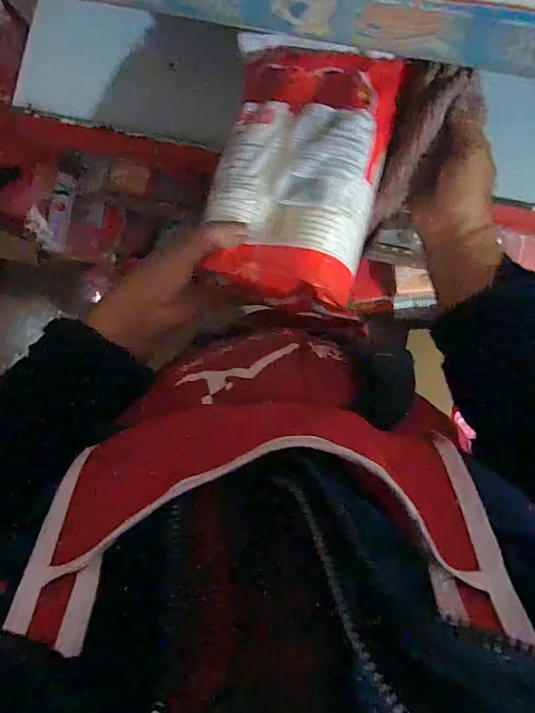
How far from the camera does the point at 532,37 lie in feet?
0.885

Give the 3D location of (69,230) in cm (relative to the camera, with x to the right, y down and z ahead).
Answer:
(-40.4, -25.8, 91.6)

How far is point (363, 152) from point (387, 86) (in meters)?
0.076

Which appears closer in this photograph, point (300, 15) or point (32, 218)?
point (300, 15)

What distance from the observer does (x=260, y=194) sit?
370 mm

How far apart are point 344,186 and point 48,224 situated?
0.729 meters

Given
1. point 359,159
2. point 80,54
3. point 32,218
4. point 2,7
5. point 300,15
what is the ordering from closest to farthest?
point 300,15 < point 359,159 < point 80,54 < point 2,7 < point 32,218

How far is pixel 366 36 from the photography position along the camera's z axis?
293 mm

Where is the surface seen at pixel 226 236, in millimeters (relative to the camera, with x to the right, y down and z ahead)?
(-33, -95, 356)

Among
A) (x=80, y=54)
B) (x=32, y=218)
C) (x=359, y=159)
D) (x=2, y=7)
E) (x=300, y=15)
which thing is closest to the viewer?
(x=300, y=15)

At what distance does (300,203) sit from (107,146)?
2.358 ft

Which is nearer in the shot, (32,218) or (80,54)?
(80,54)

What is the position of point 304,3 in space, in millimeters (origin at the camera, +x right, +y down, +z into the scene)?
(23, -224, 282)

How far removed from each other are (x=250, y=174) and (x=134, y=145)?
0.680m

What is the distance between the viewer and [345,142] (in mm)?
369

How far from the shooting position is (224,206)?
0.372 m

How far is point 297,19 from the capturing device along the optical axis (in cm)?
29.1

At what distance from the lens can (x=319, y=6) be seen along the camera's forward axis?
282 millimetres

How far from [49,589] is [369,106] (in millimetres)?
397

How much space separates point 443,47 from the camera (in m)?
0.287

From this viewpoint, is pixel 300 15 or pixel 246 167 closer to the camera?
pixel 300 15

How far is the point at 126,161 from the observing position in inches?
36.80

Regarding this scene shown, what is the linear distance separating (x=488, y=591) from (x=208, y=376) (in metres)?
0.218
